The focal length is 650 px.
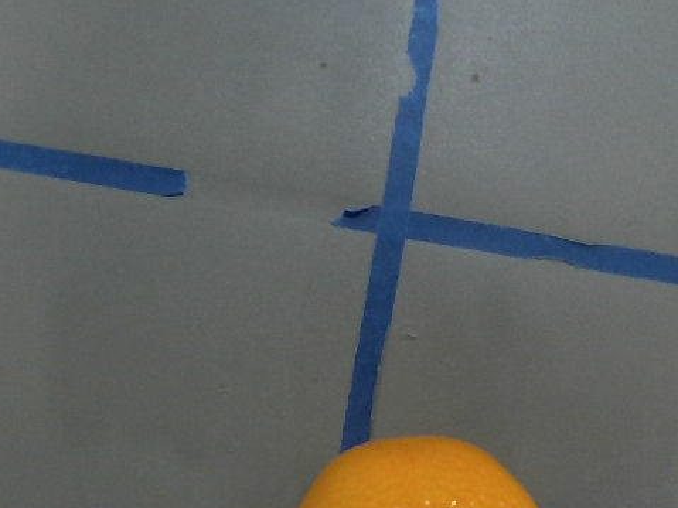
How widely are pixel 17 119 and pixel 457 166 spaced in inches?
6.06

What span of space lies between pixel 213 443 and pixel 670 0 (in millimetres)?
228

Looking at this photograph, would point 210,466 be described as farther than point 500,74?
No

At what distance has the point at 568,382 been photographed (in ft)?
0.721

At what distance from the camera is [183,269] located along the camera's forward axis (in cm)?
22.0

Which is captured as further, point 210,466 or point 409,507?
point 210,466

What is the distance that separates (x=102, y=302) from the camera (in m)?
0.218

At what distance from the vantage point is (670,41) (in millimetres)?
238

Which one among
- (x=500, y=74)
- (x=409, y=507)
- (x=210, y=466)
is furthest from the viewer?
(x=500, y=74)

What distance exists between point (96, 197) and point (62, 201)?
0.038 feet

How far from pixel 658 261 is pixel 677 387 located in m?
0.043

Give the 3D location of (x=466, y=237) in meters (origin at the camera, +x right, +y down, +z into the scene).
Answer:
(0.044, -0.006, 0.225)

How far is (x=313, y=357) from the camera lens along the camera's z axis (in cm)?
21.8

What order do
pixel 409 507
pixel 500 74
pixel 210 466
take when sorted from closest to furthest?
pixel 409 507, pixel 210 466, pixel 500 74

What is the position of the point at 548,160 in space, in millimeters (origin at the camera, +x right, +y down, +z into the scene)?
(74, -33, 230)

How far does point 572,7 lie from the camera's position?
238 mm

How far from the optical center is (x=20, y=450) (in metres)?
0.211

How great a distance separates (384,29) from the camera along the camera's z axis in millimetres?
234

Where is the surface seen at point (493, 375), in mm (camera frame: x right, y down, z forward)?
(51, 40, 219)

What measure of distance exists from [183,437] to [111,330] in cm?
4.2

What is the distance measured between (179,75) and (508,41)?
0.120 meters

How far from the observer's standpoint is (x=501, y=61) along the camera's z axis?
234 millimetres

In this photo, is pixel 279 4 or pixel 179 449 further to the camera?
pixel 279 4
